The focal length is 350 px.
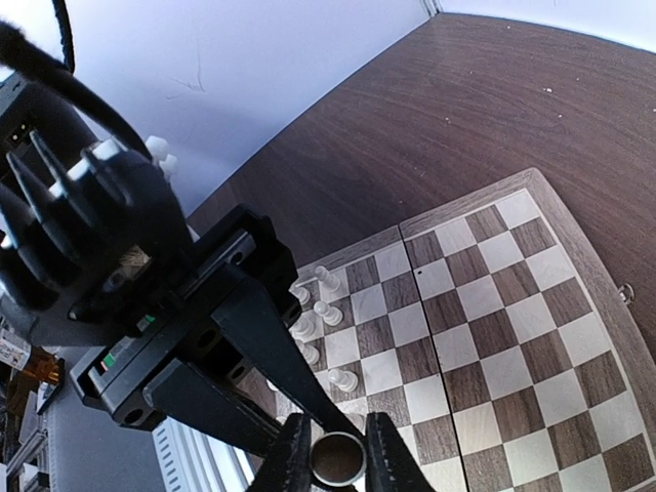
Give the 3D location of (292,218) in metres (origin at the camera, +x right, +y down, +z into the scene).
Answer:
(-0.052, -0.031, 0.438)

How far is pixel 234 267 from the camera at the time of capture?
0.116 m

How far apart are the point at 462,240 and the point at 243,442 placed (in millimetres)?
235

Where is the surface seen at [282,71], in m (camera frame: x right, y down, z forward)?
(-0.096, -0.324, 0.596)

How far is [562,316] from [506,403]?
7.1cm

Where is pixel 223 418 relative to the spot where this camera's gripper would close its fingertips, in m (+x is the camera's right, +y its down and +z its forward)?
(-0.036, 0.000, 0.003)

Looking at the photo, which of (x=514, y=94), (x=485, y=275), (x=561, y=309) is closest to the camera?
(x=561, y=309)

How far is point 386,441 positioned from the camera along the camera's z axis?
7.4 cm

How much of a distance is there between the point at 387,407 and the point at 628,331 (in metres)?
0.179

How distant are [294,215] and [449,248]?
22.2 cm

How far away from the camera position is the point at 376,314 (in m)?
0.278

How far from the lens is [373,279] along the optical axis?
0.298m

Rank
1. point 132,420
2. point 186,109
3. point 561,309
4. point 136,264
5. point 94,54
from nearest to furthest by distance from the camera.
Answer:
point 136,264 < point 132,420 < point 561,309 < point 94,54 < point 186,109

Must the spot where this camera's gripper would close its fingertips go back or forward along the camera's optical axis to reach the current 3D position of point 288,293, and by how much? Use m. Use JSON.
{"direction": "forward", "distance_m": 0.072}

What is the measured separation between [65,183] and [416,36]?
2.299 feet

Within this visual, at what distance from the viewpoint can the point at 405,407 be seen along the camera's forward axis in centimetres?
22.3

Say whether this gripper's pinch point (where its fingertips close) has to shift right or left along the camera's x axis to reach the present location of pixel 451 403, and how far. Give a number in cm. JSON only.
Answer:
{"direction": "right", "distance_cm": 7.8}

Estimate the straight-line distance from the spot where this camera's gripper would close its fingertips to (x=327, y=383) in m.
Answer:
0.180

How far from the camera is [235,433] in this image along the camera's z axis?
0.095 metres

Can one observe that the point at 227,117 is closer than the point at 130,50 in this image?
No

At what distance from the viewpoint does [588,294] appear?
0.649 feet

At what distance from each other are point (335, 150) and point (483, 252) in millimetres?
285

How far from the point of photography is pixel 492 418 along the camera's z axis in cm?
18.9

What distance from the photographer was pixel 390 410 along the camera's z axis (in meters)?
0.227

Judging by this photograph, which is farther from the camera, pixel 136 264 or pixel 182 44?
pixel 182 44

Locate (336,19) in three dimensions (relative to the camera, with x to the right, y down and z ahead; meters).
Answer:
(0.007, -0.439, 0.586)

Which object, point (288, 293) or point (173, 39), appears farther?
point (173, 39)
